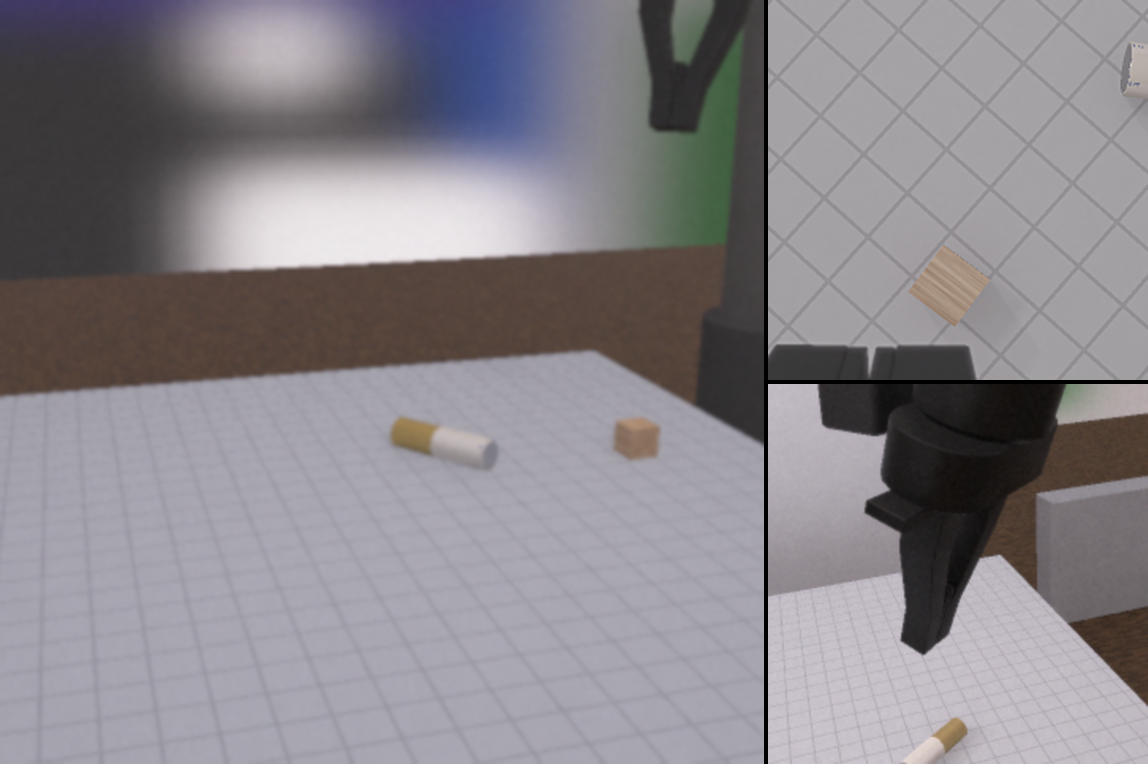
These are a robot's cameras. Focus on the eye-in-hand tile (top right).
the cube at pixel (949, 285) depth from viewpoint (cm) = 26.9
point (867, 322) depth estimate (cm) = 28.7
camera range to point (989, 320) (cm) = 28.6
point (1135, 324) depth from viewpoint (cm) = 28.5
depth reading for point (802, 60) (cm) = 29.4
